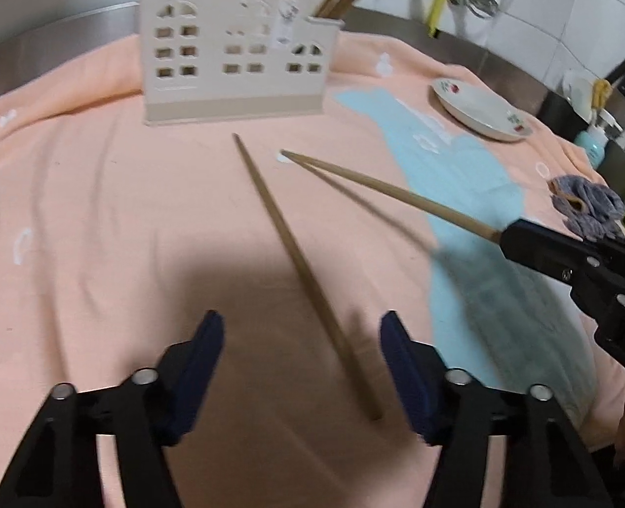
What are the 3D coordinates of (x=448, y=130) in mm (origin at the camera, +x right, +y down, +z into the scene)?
(187, -166, 362)

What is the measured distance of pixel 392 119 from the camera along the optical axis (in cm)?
34.0

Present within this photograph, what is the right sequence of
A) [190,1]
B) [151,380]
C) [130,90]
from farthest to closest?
[130,90] > [190,1] > [151,380]

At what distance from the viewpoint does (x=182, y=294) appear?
149 mm

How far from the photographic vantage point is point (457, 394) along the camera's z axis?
0.070 meters

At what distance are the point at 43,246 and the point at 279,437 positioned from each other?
18.3 cm

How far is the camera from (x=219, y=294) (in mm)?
154

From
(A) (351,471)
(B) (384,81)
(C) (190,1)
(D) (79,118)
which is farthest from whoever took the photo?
(B) (384,81)

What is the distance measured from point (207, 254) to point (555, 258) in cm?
18.1

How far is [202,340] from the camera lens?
0.294ft

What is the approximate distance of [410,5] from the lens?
14.25 inches

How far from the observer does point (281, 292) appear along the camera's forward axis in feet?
0.535

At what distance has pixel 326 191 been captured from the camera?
22.5cm

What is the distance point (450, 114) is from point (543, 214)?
0.211 metres

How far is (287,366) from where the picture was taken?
0.138 metres

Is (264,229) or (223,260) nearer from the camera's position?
(223,260)

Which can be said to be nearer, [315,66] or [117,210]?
[117,210]

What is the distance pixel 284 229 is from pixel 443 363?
0.130m

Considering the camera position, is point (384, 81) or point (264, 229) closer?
point (264, 229)

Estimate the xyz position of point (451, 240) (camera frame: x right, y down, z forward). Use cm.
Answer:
(10.8, -1.0, 21.8)

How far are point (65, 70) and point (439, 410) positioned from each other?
0.423 metres

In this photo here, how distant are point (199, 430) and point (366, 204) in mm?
185

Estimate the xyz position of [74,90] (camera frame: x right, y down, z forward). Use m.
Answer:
(-0.260, -0.176, 0.220)
